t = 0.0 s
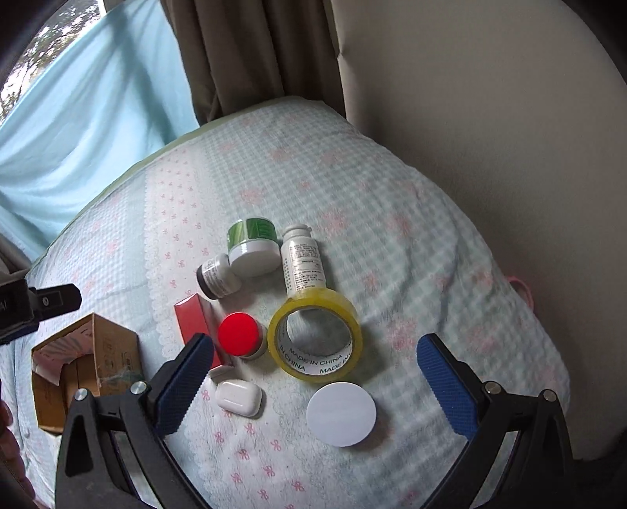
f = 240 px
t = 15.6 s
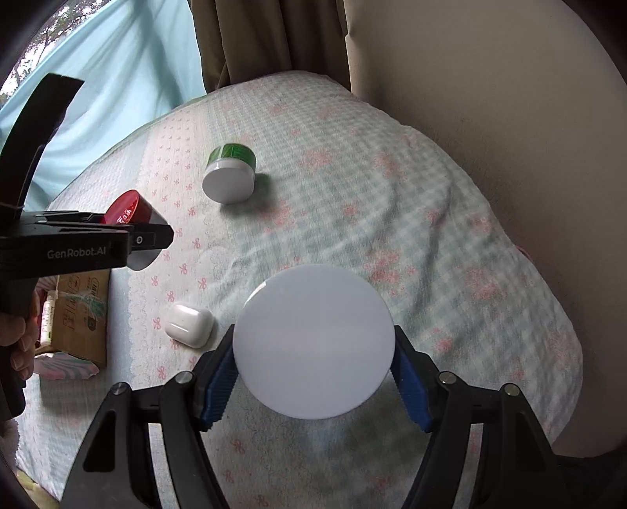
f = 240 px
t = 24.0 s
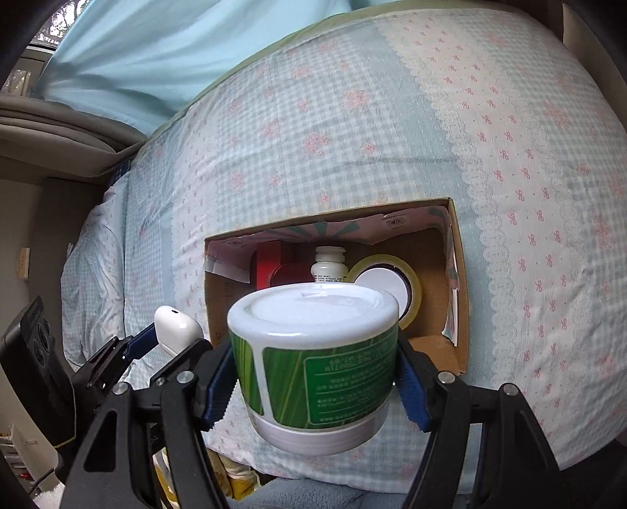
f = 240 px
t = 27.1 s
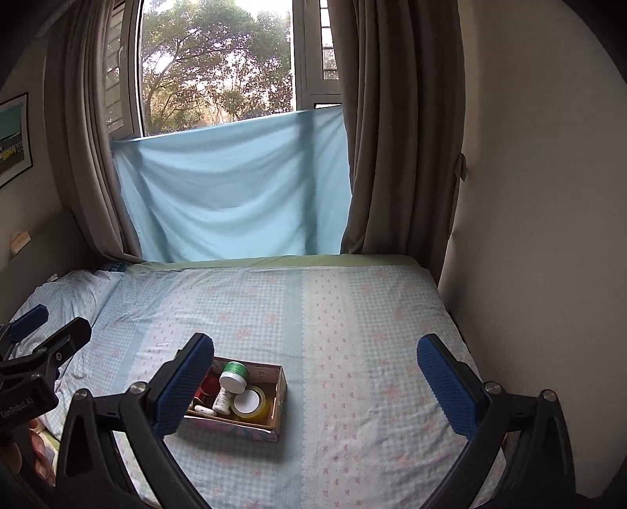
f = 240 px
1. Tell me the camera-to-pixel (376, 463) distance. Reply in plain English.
I'd estimate 40.9 centimeters.
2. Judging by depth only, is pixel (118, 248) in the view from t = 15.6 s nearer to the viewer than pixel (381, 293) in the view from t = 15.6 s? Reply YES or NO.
YES
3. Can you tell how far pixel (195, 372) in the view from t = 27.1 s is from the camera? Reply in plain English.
The camera is 9.2 centimeters from pixel (195, 372) in the view from t = 27.1 s.
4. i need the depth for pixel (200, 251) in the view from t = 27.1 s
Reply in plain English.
About 130.3 centimeters.
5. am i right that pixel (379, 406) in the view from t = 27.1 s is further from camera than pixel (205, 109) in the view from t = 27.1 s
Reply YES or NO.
NO
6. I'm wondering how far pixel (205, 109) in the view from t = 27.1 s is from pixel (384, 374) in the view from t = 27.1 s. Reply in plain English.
Around 133.0 centimeters.
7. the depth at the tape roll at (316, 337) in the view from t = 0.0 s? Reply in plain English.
It's about 28.9 centimeters away.
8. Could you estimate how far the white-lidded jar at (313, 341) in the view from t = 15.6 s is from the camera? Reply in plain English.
Its depth is about 9.2 centimeters.
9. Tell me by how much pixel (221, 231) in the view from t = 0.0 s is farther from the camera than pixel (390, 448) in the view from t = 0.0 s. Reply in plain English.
By about 18.0 centimeters.
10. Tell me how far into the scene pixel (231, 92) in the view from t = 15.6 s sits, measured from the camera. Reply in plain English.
Somewhere near 51.0 centimeters.
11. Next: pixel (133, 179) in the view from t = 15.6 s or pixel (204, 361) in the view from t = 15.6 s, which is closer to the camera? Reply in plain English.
The nearer one is pixel (204, 361) in the view from t = 15.6 s.
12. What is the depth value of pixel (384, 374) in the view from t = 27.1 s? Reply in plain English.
About 61.6 centimeters from the camera.
